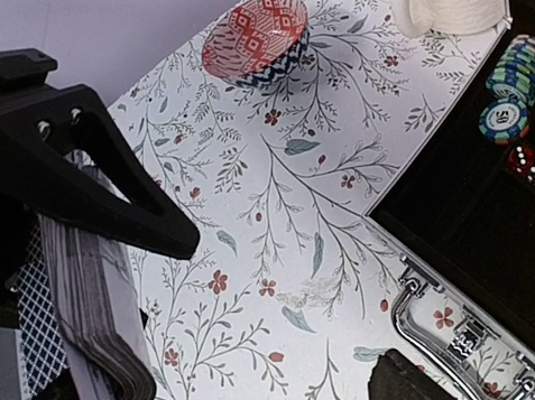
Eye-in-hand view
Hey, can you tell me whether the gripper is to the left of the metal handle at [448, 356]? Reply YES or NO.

YES

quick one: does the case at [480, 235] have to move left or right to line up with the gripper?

left

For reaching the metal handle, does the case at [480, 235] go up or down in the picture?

down

